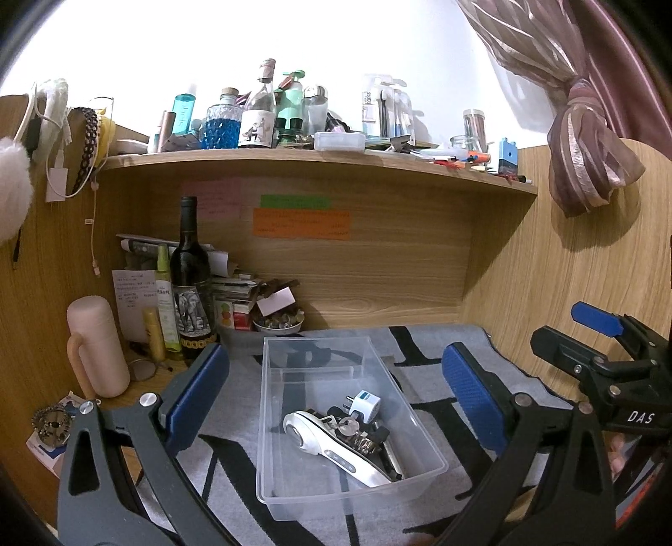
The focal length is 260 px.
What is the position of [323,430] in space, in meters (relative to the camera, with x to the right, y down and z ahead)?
(-0.015, 0.175, 0.246)

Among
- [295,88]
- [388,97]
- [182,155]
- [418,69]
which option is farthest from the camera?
[418,69]

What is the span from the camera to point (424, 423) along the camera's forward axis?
0.298m

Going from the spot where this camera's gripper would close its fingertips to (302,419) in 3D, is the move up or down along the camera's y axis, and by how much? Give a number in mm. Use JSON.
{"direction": "down", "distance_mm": 133}

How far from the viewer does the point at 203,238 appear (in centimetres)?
51.3

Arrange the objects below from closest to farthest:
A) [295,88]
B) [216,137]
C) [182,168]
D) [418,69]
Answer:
[216,137] → [182,168] → [295,88] → [418,69]

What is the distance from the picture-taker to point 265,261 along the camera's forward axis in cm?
54.5

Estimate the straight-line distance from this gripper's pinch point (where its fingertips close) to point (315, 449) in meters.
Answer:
0.189

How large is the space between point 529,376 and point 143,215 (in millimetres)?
852

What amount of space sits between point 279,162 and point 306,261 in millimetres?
270

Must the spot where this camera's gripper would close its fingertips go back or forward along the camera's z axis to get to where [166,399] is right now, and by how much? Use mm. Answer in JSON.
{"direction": "back", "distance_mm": 67}

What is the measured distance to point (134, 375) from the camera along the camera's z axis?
1.056 feet

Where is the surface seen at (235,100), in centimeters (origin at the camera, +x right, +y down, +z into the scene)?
(-15.9, -26.9, 31.6)

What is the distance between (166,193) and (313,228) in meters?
0.352

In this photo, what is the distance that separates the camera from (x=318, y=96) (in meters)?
0.373

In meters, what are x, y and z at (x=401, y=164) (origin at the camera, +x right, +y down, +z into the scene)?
(0.087, -0.144, 0.319)

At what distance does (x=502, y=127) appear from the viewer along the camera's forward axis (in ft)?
1.600

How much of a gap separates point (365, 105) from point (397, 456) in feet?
1.948

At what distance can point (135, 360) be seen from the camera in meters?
0.359

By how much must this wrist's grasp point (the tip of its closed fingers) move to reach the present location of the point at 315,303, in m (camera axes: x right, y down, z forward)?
(-0.048, 0.036, 0.451)

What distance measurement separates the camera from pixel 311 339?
375 millimetres

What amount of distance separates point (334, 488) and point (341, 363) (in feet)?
0.699

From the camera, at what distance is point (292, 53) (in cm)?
44.7

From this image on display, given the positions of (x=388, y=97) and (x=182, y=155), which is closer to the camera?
(x=182, y=155)

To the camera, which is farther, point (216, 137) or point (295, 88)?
point (295, 88)

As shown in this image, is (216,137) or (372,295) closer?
(216,137)

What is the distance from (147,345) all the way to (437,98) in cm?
86.2
